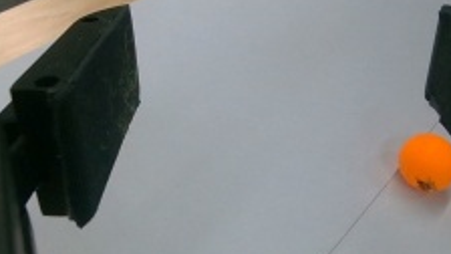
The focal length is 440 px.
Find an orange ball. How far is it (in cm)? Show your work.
Position in the image: (429, 158)
Edge pixels: (428, 134), (428, 190)
Size in pixels = 190 - 134 = 56 px
Physical size: about 3.8 cm
Distance = focal length * physical size / size in pixels = 440 * 3.8 / 56 = 29.9 cm
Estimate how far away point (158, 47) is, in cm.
40.1
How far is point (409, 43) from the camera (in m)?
0.433
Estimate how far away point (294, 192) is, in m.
0.306
